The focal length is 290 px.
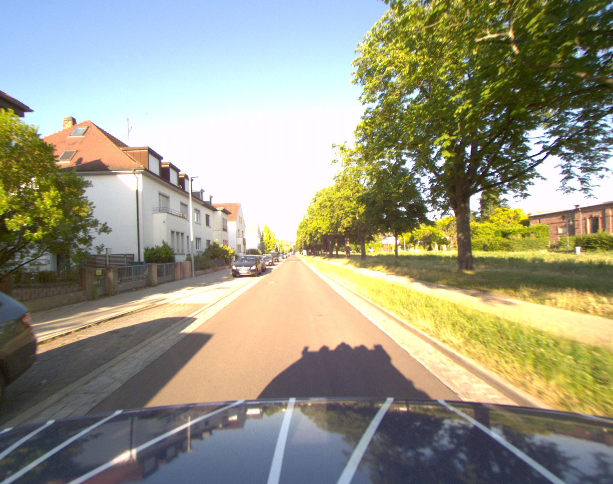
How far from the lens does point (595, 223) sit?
4884 centimetres

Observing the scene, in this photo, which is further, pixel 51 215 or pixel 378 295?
pixel 378 295

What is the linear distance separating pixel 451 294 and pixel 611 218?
5210 cm

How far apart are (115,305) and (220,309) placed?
3695mm

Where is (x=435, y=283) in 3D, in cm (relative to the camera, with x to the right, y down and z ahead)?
(550, 180, 1272)

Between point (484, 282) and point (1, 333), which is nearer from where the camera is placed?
point (1, 333)

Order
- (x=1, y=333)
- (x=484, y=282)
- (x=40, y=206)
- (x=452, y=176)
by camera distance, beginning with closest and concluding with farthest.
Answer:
(x=1, y=333), (x=40, y=206), (x=484, y=282), (x=452, y=176)

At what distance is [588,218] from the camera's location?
47560mm

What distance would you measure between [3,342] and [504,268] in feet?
68.3

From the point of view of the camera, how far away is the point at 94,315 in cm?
788

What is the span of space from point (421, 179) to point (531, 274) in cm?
708

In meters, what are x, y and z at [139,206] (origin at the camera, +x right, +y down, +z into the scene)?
(-11.37, -2.33, 19.02)

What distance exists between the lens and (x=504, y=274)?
13.3 metres

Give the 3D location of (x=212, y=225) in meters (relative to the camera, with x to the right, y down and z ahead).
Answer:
(-11.98, -2.08, 35.67)

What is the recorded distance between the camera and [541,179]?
11860 mm

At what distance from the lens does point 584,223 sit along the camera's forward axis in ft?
158

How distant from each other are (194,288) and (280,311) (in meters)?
7.71

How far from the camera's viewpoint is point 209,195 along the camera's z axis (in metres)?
37.5

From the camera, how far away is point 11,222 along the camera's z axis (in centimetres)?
653

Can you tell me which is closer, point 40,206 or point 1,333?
point 1,333

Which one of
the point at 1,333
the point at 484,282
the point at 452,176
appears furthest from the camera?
the point at 452,176

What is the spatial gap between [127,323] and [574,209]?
6425 centimetres

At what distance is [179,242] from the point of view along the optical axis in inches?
899
